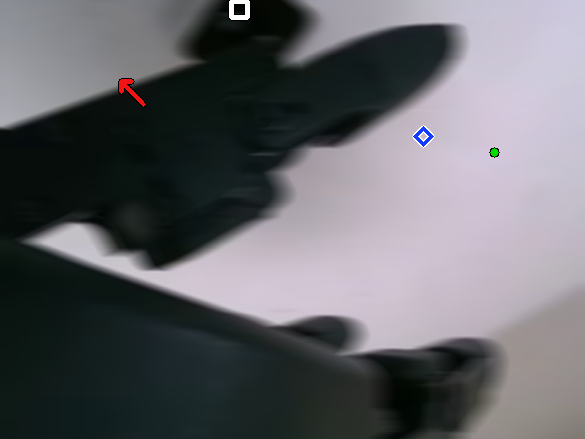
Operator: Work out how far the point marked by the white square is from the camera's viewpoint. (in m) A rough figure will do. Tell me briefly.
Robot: Maybe 0.23 meters.
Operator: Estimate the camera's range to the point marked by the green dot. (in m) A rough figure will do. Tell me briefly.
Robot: Roughly 0.36 meters.
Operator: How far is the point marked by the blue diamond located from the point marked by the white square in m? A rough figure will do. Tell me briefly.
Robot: Estimated: 0.14 meters.
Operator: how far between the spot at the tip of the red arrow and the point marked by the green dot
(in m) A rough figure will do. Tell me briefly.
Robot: I'd say 0.24 meters.
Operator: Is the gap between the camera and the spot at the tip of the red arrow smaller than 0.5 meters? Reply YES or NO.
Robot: YES
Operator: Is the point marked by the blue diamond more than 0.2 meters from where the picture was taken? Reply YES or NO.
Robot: YES
